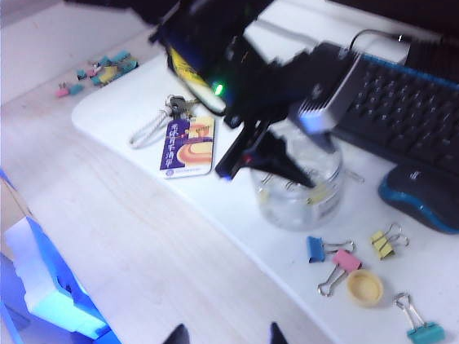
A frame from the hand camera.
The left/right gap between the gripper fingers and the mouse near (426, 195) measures 6 in right.
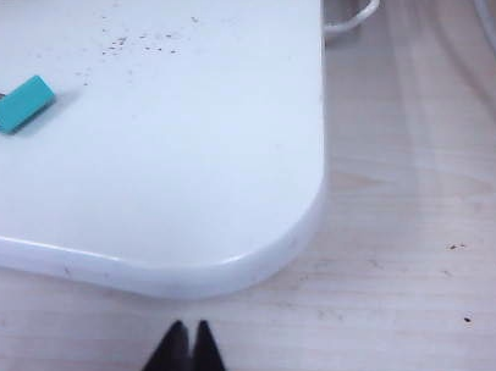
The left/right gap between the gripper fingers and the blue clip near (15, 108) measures 3 in left.
